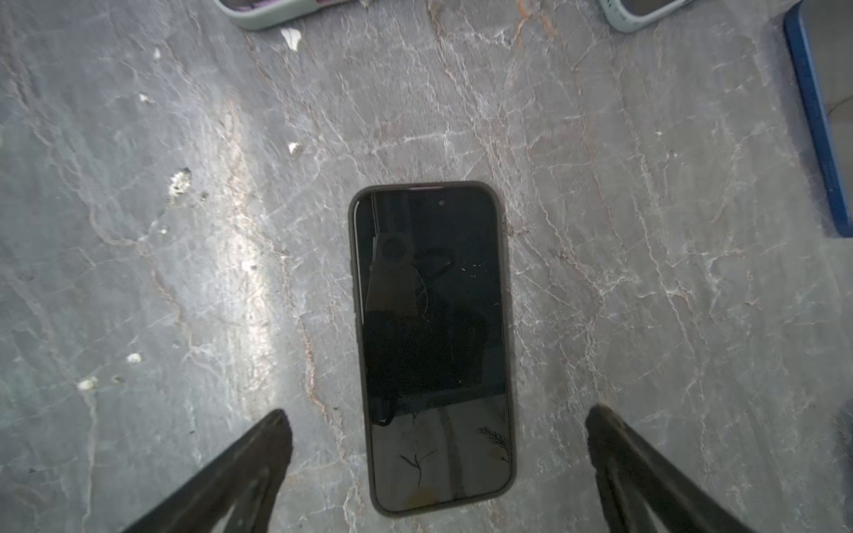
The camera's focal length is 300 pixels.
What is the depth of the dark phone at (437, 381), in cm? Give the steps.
Physical size: about 15.5 cm
Edge pixels: (422, 185), (447, 505)
Size in the image = sqrt((447 - 422)^2 + (505 - 185)^2) = 321 px
Distance = focal length * physical size / size in the image = 300 * 15.5 / 321 = 14.5 cm
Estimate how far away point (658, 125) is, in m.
0.178
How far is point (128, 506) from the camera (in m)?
0.134
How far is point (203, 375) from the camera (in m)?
0.139
